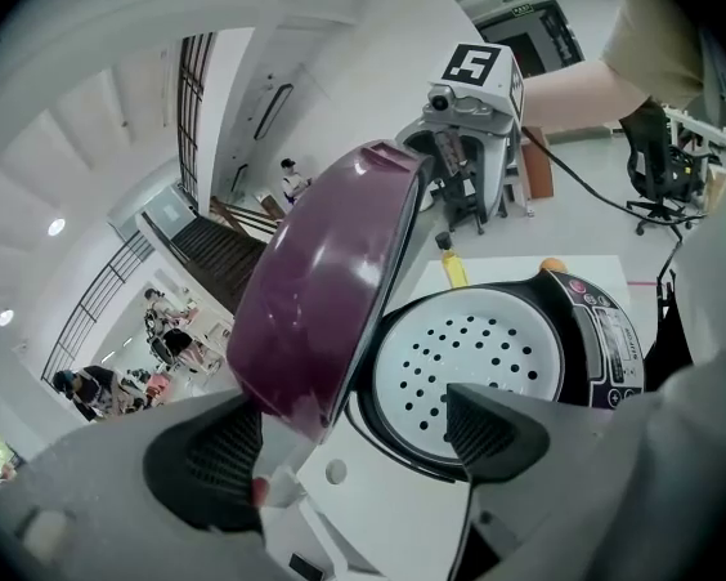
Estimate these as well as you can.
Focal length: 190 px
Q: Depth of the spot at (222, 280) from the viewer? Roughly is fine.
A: Approximately 328 centimeters.
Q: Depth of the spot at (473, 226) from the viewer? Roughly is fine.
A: Approximately 197 centimeters.
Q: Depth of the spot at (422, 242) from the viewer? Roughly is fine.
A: Approximately 179 centimeters.
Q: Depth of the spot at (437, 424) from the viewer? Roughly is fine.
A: Approximately 21 centimeters.
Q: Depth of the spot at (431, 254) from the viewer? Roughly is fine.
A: Approximately 178 centimeters.
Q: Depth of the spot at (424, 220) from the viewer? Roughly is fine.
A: Approximately 212 centimeters.
